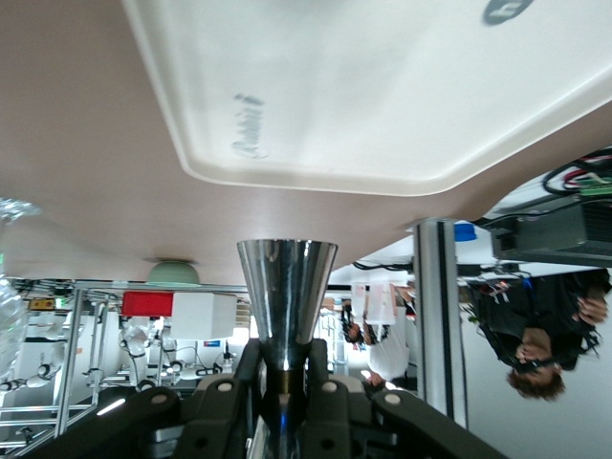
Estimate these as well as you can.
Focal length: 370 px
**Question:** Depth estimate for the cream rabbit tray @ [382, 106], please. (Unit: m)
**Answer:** Approx. 0.218 meters

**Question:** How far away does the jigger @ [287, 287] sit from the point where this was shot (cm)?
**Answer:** Approx. 13.9 centimeters

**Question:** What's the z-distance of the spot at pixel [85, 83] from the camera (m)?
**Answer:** Approx. 0.200 meters

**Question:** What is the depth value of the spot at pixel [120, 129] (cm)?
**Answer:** Approx. 25.0 centimeters

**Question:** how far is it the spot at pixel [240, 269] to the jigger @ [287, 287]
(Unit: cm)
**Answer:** Approx. 91.2 centimeters

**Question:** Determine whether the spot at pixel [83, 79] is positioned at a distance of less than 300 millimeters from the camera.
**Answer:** Yep

